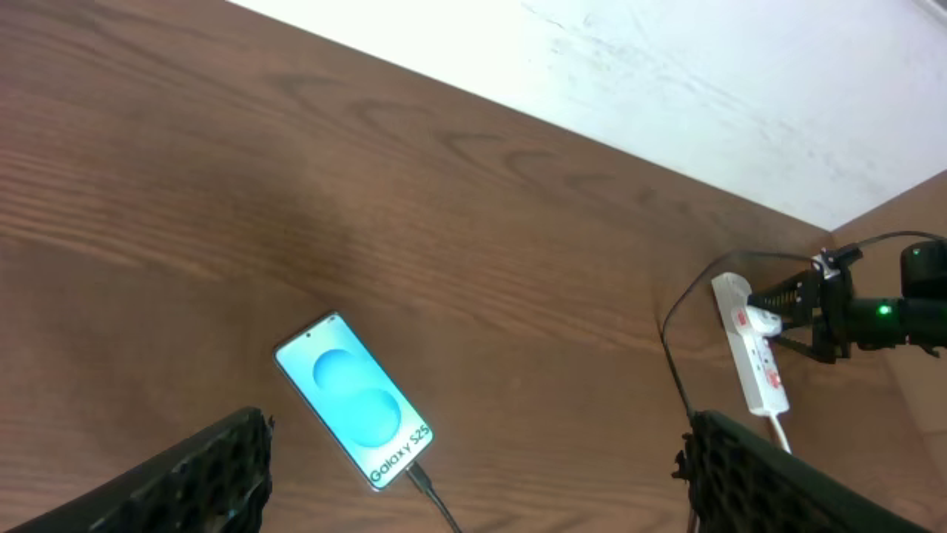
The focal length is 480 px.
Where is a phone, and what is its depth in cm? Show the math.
Location: (373, 421)
Endpoints: (302, 333), (407, 465)
Size in the image = √((407 - 302)² + (465 - 333)²) = 169 px
Physical size ≈ 14.3 cm
Distance = focal length · physical size / size in the image = 480 · 14.3 / 169 = 40.6 cm
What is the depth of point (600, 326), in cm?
58.6
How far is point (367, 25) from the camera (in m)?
0.582
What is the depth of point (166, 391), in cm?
35.7
